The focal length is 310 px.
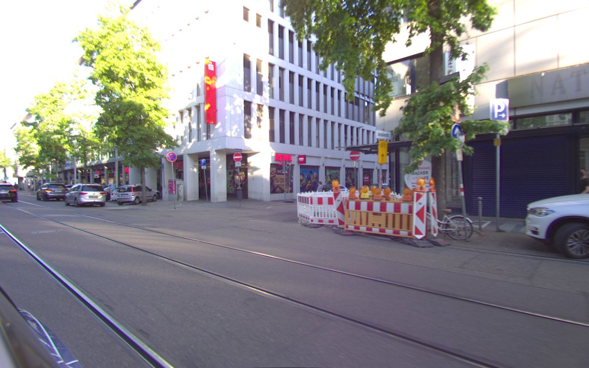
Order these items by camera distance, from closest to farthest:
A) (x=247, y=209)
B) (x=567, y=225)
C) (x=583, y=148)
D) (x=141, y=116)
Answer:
(x=567, y=225) < (x=583, y=148) < (x=247, y=209) < (x=141, y=116)

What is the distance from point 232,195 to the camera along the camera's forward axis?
27.1 metres

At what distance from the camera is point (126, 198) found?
923 inches

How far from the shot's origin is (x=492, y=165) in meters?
11.5

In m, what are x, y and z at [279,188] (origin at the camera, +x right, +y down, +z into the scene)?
(-0.90, 0.45, 25.91)

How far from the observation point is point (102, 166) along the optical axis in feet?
142

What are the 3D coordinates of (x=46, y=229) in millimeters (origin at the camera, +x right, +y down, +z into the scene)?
(-8177, 1516, 10281)

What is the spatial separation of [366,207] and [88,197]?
2034 centimetres

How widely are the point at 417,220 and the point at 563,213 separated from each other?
8.94ft

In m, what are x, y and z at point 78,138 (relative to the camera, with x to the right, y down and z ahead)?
(-21.43, -4.35, 30.96)

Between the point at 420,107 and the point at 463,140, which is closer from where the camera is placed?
the point at 463,140

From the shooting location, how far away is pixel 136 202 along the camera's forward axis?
23792 millimetres

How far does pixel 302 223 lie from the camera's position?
37.9ft

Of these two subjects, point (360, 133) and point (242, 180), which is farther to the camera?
point (360, 133)

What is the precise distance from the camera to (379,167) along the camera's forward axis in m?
39.2

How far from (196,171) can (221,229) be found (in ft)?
56.4

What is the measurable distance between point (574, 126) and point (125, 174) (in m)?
39.4

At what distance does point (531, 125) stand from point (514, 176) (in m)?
2.49

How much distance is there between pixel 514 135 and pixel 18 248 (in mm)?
15263

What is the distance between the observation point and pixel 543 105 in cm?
1010

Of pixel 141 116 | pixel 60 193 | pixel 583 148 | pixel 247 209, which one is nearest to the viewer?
pixel 583 148

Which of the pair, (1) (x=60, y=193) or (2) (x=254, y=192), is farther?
(1) (x=60, y=193)

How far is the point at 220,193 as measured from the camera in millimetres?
22915
